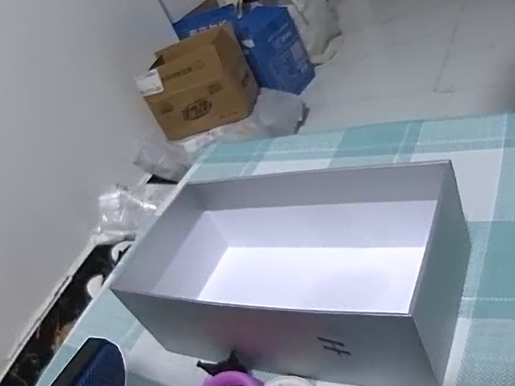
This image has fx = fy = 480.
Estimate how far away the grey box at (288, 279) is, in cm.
27.6
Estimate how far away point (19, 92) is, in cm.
96.2
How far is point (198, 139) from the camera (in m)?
1.255
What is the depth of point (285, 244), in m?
0.325
